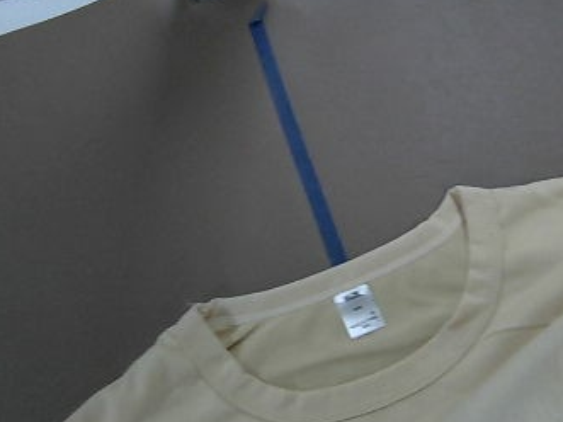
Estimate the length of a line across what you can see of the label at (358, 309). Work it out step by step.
Actual size ≈ 2.5 cm
Edge pixels: (350, 290), (368, 332)
Size in the image = √((368 - 350)² + (332 - 290)²) = 46 px
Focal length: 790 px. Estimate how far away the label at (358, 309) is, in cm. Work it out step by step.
Distance = focal length × actual size / size in the image = 790 × 2.5 / 46 = 42.9 cm
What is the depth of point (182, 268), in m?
0.460
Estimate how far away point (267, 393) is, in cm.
42.5
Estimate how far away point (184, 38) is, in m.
0.525
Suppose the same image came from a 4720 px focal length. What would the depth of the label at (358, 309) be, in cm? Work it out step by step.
Distance = focal length × actual size / size in the image = 4720 × 2.5 / 46 = 256.5 cm
